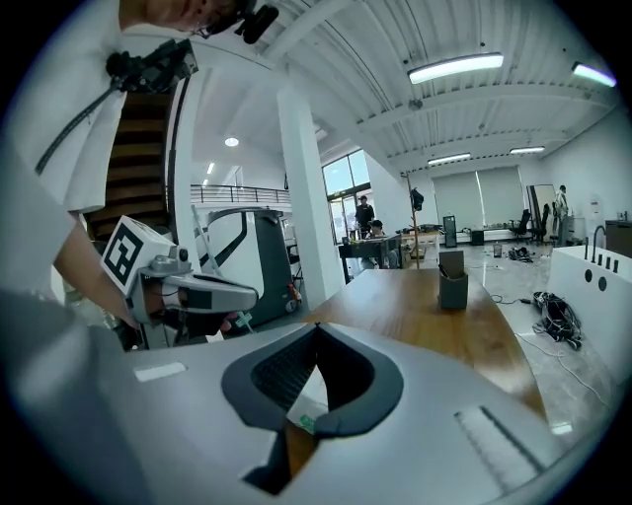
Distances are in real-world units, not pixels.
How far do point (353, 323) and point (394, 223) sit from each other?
586.8 centimetres

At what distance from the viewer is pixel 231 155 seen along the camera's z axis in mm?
5579

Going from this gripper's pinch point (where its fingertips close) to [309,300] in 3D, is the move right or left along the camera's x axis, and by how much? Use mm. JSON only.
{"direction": "left", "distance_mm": 73}

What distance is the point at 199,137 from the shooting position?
3.835 metres

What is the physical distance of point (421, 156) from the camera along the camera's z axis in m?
2.990

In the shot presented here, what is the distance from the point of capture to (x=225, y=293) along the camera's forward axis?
13.7 centimetres

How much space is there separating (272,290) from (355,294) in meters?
0.902

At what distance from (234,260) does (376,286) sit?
41.39 inches

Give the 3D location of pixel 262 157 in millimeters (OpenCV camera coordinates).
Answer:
(-2947, -4901, 6787)

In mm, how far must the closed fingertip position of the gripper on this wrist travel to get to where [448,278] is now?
468

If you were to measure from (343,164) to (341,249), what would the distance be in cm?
647.2

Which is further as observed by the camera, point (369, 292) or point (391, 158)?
point (391, 158)

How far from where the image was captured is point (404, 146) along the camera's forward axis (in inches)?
113.82

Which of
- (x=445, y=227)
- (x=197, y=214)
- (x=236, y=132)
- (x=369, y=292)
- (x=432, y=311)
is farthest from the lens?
(x=236, y=132)

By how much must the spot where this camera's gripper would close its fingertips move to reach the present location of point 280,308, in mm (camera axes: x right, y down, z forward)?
(-343, 483, 1209)

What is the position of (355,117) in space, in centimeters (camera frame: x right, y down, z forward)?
(61.5, -225.1, 198.7)

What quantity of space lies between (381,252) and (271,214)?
3.622ft

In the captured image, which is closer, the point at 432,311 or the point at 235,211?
the point at 432,311

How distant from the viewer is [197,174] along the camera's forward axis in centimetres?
504.7

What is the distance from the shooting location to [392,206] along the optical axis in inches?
209.80

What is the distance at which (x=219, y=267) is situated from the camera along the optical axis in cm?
105.4

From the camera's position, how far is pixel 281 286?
1344mm

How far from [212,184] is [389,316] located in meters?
7.790

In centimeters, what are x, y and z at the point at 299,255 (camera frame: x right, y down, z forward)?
(-16.2, 4.5, 127.3)

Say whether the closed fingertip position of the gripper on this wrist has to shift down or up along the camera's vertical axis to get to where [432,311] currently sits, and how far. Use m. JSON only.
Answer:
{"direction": "down", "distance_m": 0.128}

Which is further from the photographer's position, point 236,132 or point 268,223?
point 236,132

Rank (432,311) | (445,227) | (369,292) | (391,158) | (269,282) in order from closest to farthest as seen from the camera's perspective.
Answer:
(432,311), (369,292), (269,282), (391,158), (445,227)
